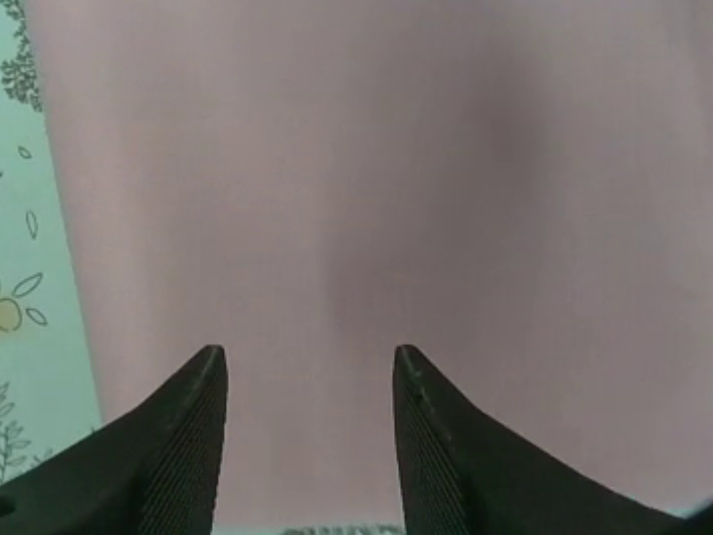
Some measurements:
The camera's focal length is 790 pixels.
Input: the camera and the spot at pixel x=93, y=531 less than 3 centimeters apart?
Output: no
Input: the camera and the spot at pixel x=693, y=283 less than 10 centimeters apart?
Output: no
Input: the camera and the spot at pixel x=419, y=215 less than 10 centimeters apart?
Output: no
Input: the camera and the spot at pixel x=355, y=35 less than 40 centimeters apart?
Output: yes
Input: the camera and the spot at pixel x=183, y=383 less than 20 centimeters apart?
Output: yes
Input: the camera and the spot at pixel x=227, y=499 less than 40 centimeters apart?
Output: yes
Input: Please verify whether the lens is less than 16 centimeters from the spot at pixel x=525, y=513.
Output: yes
